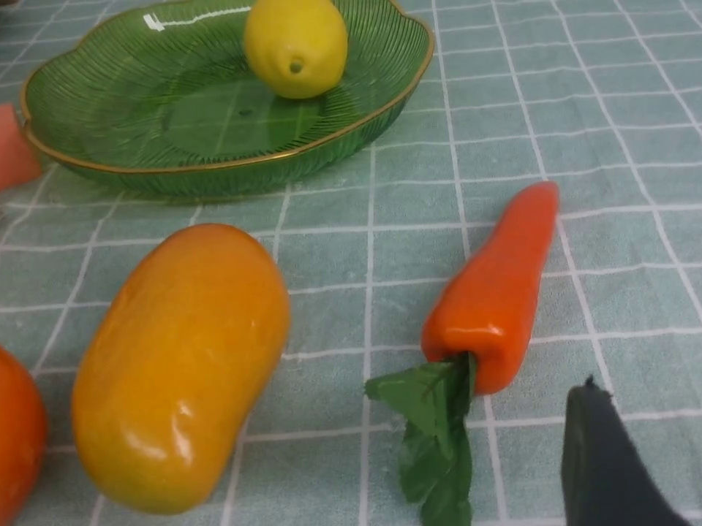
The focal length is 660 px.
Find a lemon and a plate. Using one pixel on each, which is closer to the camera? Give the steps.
Lemon: pixel (294, 28), depth: about 39.6 cm
Plate: pixel (154, 115), depth: about 44.3 cm
Comparison: 39.6 < 44.3
Answer: lemon
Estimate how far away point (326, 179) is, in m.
0.38
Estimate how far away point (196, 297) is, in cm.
23.7
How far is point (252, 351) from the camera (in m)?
0.24
